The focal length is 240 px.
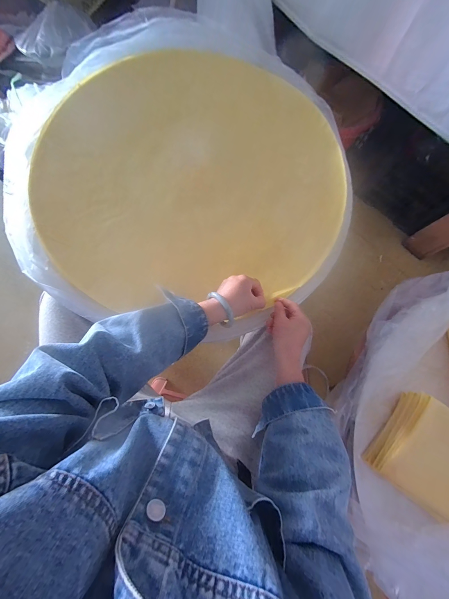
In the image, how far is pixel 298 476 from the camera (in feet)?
1.017

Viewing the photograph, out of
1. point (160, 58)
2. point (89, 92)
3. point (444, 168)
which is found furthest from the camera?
point (444, 168)

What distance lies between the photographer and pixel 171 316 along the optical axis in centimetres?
35.1

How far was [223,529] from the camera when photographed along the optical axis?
7.82 inches

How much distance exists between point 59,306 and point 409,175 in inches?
51.93

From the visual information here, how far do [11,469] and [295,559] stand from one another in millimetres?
257

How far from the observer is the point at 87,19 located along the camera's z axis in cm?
103.7

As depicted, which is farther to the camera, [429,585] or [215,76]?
[215,76]

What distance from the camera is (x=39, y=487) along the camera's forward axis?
0.515 feet

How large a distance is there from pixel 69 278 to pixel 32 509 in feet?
1.428

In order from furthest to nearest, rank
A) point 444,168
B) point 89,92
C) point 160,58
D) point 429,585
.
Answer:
point 444,168 → point 160,58 → point 89,92 → point 429,585

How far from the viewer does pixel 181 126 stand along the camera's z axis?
1.936 ft

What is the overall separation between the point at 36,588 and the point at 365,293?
117.7 centimetres

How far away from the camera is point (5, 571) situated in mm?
132

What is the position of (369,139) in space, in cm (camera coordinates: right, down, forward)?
(68.0, -74.9, 114.6)

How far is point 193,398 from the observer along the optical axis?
48.9 cm

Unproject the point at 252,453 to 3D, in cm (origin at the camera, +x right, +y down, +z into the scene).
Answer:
(4.8, 26.4, 42.0)

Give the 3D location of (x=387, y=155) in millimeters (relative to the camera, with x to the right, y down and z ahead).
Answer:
(714, -630, 1074)

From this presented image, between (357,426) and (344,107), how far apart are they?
3.796 feet

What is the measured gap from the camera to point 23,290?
1.178 metres

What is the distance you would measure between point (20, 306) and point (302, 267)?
1341mm

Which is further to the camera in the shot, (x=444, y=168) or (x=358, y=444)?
(x=444, y=168)

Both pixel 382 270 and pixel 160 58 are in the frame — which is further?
pixel 382 270
